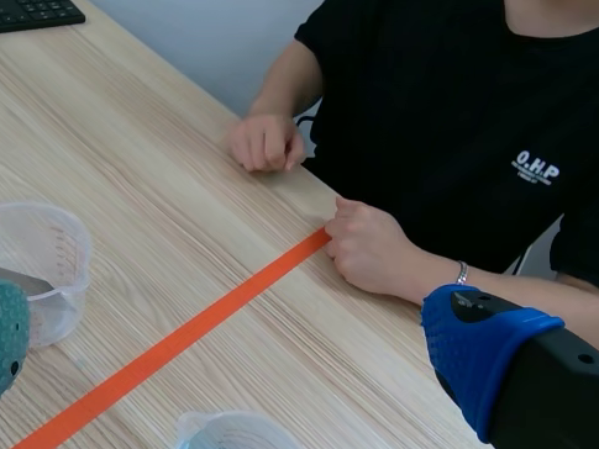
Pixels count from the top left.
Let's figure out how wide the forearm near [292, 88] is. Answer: Approximately 7.6 centimeters.
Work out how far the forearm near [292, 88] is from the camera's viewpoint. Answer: Approximately 61.6 centimeters.
